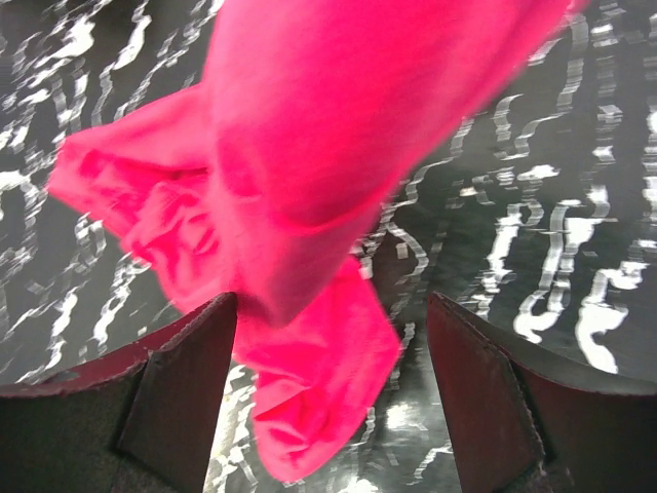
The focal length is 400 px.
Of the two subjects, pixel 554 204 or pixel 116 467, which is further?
pixel 554 204

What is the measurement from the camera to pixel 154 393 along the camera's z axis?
0.084 m

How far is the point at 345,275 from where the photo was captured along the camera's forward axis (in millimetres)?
266

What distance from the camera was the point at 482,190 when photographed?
0.954 feet

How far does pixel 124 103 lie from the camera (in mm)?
334

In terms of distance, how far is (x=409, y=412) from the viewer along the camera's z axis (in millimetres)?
263

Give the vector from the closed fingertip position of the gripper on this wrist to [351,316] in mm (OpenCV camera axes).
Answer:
(14, 23, 111)

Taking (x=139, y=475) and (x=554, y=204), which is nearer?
(x=139, y=475)

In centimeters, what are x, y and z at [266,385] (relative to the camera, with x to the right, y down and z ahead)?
(-4.1, 8.3, 24.6)

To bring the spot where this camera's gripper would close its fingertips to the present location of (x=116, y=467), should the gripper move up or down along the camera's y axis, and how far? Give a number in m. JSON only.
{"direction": "down", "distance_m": 0.019}

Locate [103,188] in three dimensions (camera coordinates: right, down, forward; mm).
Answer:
(-174, -47, 302)

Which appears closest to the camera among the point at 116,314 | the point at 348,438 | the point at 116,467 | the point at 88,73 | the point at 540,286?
the point at 116,467

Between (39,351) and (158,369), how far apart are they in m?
0.280

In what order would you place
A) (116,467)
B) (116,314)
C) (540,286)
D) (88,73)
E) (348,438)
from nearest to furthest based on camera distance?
(116,467), (348,438), (540,286), (116,314), (88,73)

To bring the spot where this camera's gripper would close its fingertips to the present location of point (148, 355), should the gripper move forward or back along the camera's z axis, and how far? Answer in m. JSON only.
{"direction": "back", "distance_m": 0.060}

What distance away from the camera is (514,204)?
0.940 feet

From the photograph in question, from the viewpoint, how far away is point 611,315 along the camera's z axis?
265 millimetres

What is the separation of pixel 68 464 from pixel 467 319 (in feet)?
0.317

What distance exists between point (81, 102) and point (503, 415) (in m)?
0.391

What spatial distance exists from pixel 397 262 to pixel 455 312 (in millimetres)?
164

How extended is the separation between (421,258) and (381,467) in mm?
141

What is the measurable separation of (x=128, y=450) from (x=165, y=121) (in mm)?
241

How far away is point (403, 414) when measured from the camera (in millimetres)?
263

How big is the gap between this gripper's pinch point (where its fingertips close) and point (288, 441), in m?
0.134

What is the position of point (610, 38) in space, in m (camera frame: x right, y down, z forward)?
(0.215, -0.164, 0.308)

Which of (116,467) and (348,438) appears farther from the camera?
(348,438)

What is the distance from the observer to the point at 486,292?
0.275 meters
